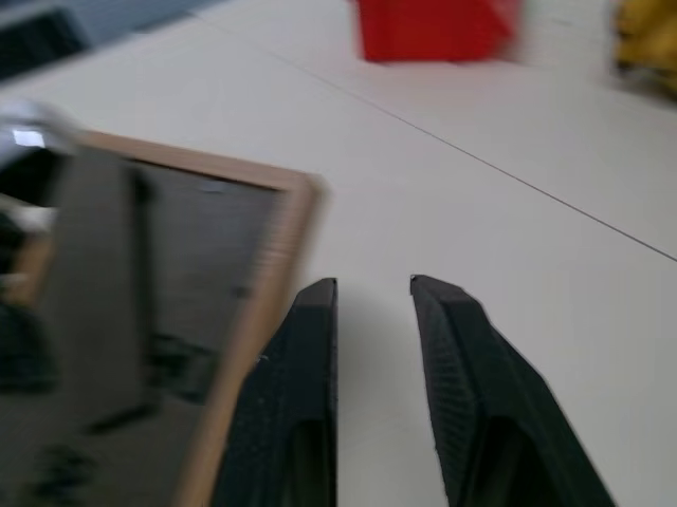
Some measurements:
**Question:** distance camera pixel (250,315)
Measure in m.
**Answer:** Pixel (250,315) lies at roughly 0.133 m from the camera.

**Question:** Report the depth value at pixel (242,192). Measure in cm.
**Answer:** Looking through the camera, pixel (242,192) is about 14.9 cm away.

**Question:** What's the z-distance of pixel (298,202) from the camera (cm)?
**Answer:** Pixel (298,202) sits 14.3 cm from the camera.

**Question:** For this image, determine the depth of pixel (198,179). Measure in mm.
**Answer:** The distance between the lens and pixel (198,179) is 154 mm.

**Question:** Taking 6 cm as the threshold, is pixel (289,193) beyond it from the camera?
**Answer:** Yes.

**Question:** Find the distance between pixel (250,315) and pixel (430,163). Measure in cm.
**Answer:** The distance separating pixel (250,315) and pixel (430,163) is roughly 18.8 cm.

